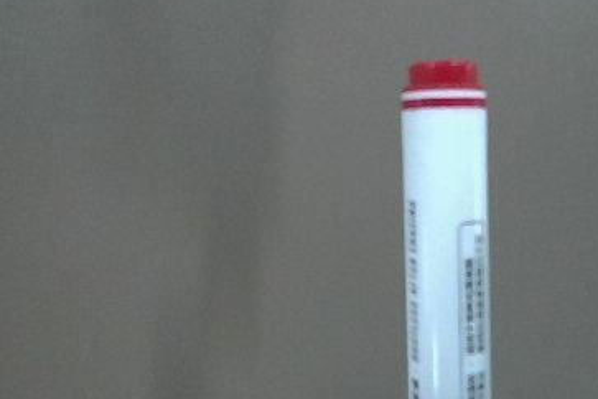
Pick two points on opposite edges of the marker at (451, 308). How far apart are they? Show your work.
Actual size: about 1.3 cm
Endpoints: (407, 310), (488, 308)
Size in pixels = sqrt((488 - 407)^2 + (310 - 308)^2) = 81 px
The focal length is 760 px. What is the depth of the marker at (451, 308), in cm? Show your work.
Distance = focal length * actual size / size in pixels = 760 * 1.3 / 81 = 12.2 cm
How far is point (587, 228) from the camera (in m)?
0.266
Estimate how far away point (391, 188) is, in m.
0.261
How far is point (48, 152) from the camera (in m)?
0.252
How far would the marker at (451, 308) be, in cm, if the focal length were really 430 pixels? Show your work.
Distance = focal length * actual size / size in pixels = 430 * 1.3 / 81 = 6.9 cm
